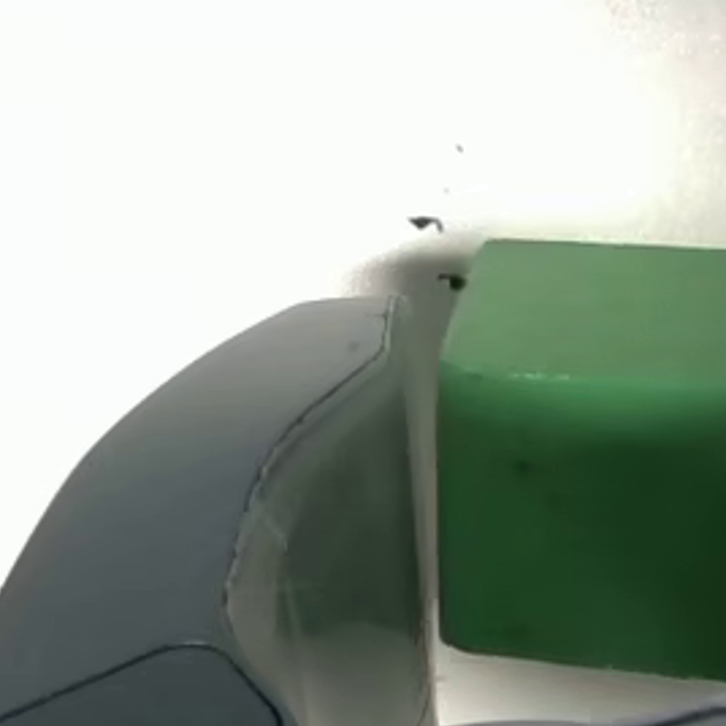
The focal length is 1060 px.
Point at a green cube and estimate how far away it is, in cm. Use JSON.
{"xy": [624, 442], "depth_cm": 11.0}
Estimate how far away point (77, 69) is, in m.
0.145
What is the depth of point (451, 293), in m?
0.151
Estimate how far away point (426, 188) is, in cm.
14.4
